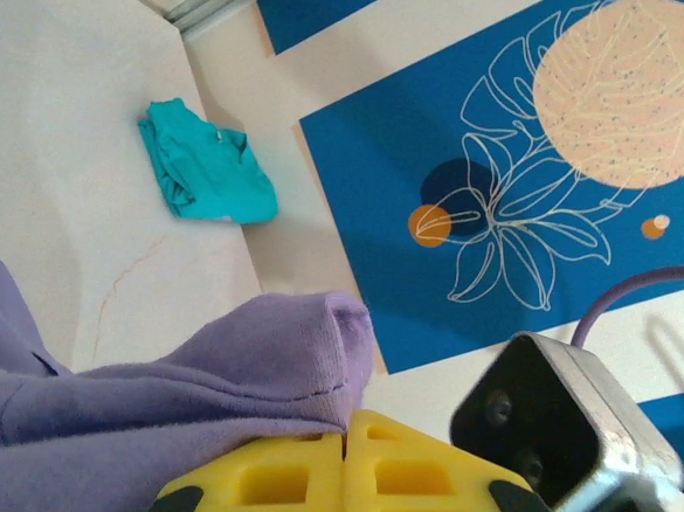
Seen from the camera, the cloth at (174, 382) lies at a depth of 8.8 centimeters.
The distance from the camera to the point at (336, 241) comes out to 70.4 centimeters.
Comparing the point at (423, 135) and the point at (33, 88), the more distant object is the point at (423, 135).
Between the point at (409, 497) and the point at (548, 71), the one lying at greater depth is the point at (548, 71).
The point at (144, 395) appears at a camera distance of 8.8 centimeters.
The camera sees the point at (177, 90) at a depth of 66.0 centimeters.
